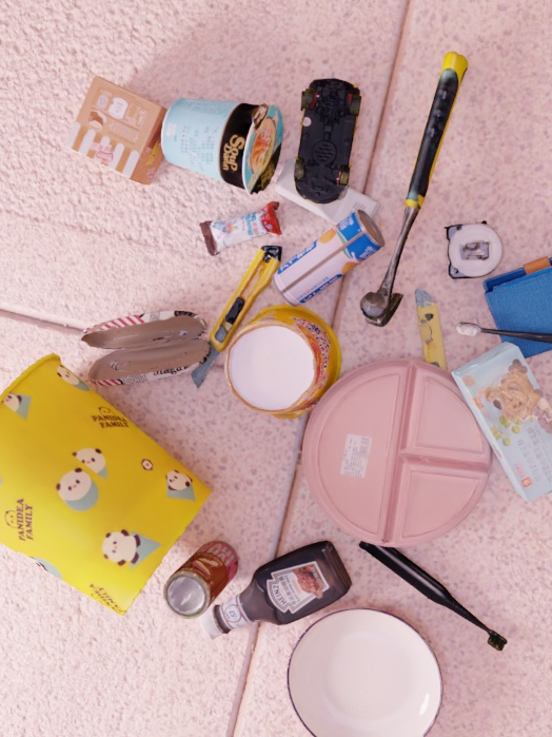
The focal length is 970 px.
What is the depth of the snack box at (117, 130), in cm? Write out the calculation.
Opposite edges: (76, 116), (163, 158)
True span ~ 11.7 cm
Span in the image = sqrt((163 - 76)**2 + (158 - 116)**2) = 97 px
Depth = focal length * true span / span in the image = 970 * 11.7 / 97 = 117.0 cm
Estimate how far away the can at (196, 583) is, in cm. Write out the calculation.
Opposite edges: (171, 610), (233, 548)
True span ~ 10.6 cm
Span in the image = sqrt((233 - 171)**2 + (610 - 548)**2) = 88 px
Depth = focal length * true span / span in the image = 970 * 10.6 / 88 = 116.8 cm
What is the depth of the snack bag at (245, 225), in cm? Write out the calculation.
Opposite edges: (204, 240), (277, 218)
True span ~ 9.4 cm
Span in the image = sqrt((277 - 204)**2 + (240 - 218)**2) = 76 px
Depth = focal length * true span / span in the image = 970 * 9.4 / 76 = 120.0 cm
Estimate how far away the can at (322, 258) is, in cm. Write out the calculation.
Opposite edges: (280, 293), (376, 224)
True span ~ 14.0 cm
Span in the image = sqrt((376 - 280)**2 + (293 - 224)**2) = 118 px
Depth = focal length * true span / span in the image = 970 * 14.0 / 118 = 115.1 cm
